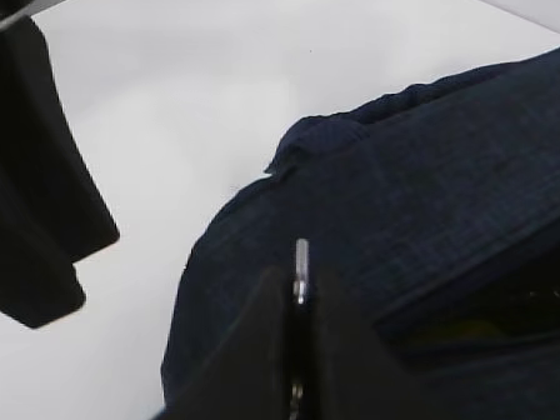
> Give me the range from the camera to the point at [140, 239]. In cm, please. Just the number.
45
> Which has more distance from the camera: the point at [13, 375] or the point at [194, 59]?
point at [194, 59]
> which of the point at [150, 74] and the point at [261, 399] does the camera see from farther away
point at [150, 74]
> Please give distance of the point at [150, 74] from the point at [534, 39]. In cm, please. Just the number.
36
> What's the spatial distance between the point at [140, 239] and the point at [194, 59] (cm)? Just the number.
23
> How far does the point at [534, 39] lie from the point of view of this shot (cm)? Just the number.
54
> What's the distance to the point at [331, 14] from the camera position (cm)? Just the number.
62
> The point at [331, 14] to the point at [13, 375], how far (cm)? Just the number.
44
